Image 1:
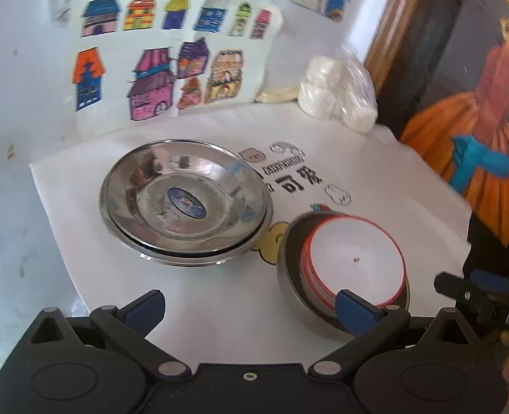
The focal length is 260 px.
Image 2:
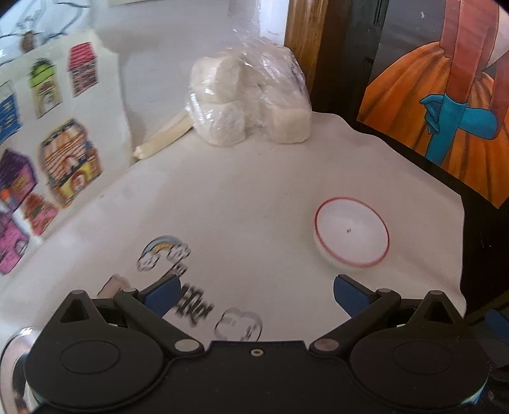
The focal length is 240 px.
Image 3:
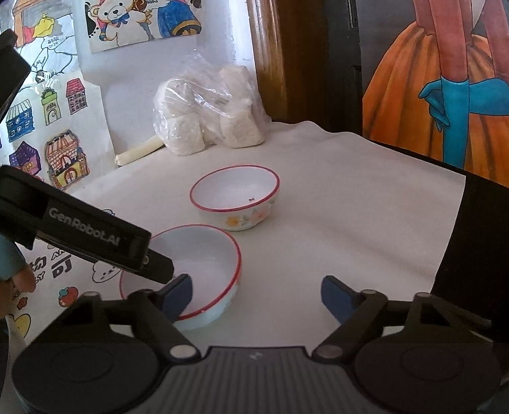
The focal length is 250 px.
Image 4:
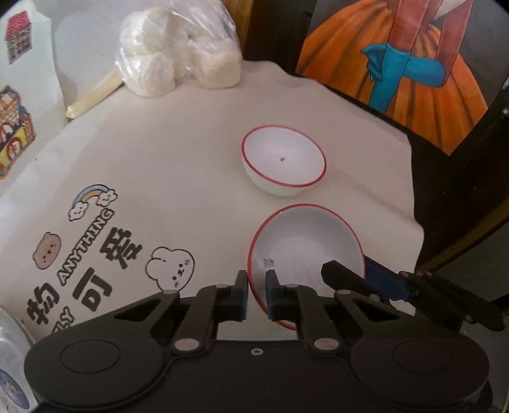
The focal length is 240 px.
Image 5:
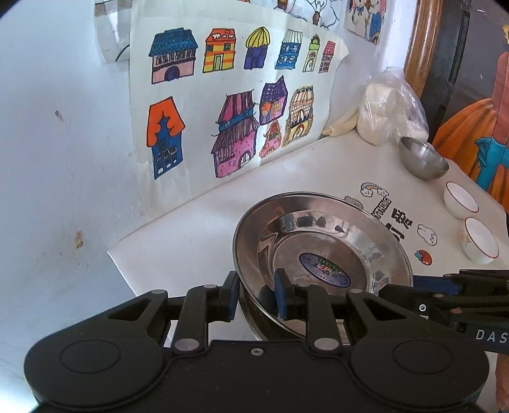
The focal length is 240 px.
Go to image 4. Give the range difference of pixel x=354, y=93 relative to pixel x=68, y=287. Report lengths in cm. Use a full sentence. Relative to pixel x=68, y=287, pixel x=354, y=93 is further back by 45.6 cm.
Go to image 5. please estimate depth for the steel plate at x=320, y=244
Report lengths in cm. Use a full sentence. Relative to the camera, the steel plate at x=320, y=244 sits at a depth of 20.5 cm.
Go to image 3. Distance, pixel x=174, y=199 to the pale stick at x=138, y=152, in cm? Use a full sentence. In the real scene, pixel x=174, y=199 and the pale stick at x=138, y=152 are separated by 19.8 cm, point to point.
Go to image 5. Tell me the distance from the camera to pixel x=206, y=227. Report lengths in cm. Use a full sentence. Measured from the camera, pixel x=206, y=227 is 25.3 cm away.
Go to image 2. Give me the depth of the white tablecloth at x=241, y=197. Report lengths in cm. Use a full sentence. The camera is separated from the white tablecloth at x=241, y=197 by 29.8 cm.
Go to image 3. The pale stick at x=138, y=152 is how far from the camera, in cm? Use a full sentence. The depth of the pale stick at x=138, y=152 is 43.6 cm.
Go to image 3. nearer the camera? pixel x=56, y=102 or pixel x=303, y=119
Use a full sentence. In the comparison between pixel x=56, y=102 and pixel x=303, y=119, the closer to the camera is pixel x=56, y=102.
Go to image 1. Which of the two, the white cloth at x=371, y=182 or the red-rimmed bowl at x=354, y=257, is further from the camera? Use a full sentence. Ranking the white cloth at x=371, y=182 and the red-rimmed bowl at x=354, y=257 by depth, the farther comes out as the white cloth.
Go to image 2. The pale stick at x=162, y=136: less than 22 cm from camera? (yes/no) no
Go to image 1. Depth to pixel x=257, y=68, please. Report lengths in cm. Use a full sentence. The camera is separated from pixel x=257, y=68 by 46.6 cm.
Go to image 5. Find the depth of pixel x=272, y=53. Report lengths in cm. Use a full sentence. From where the picture was taken, pixel x=272, y=53 is about 23.6 cm away.
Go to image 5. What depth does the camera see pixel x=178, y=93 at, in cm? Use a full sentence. From the lens, pixel x=178, y=93 is about 18.9 cm away.
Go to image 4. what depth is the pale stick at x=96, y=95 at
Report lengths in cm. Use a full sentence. The distance from the camera to the pale stick at x=96, y=95 comes out to 26.0 cm.
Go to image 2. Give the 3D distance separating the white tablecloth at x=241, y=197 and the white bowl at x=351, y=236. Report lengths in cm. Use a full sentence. A string stretched from the white tablecloth at x=241, y=197 to the white bowl at x=351, y=236 would measure 14.3 cm.
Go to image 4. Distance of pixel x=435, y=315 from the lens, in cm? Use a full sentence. Relative to the camera, pixel x=435, y=315 sits at a depth of 12.5 cm.
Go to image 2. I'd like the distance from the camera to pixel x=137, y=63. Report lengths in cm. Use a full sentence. Relative to the camera, pixel x=137, y=63 sits at a depth of 23.7 cm.
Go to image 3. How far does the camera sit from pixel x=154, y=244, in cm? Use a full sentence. The distance from the camera to pixel x=154, y=244 is 18.0 cm.
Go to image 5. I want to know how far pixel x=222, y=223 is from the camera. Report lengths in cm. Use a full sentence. Pixel x=222, y=223 has a depth from the camera of 26.0 cm.
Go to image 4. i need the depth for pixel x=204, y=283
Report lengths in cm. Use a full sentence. Pixel x=204, y=283 lies at roughly 18.4 cm from the camera.
